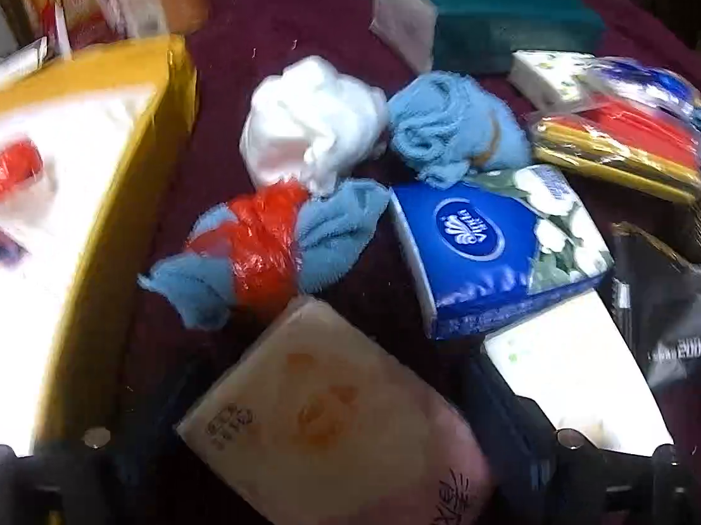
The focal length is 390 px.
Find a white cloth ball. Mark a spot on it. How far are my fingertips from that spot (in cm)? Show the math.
Where the fingertips would meet: at (331, 355), depth: about 13.1 cm
White cloth ball: at (313, 121), depth: about 11.5 cm
Ahead = object depth - fingertip depth = 11.5 - 13.1 = -1.6 cm
Right of the fingertips: about -0.5 cm
Down from the fingertips: about -7.6 cm
Total distance = sqrt(ahead^2 + right^2 + down^2) = sqrt((-1.6)^2 + (-0.5)^2 + (-7.6)^2) = 7.8 cm
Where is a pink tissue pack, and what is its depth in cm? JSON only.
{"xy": [339, 450], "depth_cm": 8.5}
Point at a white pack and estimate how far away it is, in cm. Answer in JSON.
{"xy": [573, 374], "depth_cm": 9.8}
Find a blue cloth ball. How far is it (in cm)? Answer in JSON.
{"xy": [453, 134], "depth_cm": 12.5}
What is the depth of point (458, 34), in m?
0.18
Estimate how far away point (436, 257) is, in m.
0.12
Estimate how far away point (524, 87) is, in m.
0.20
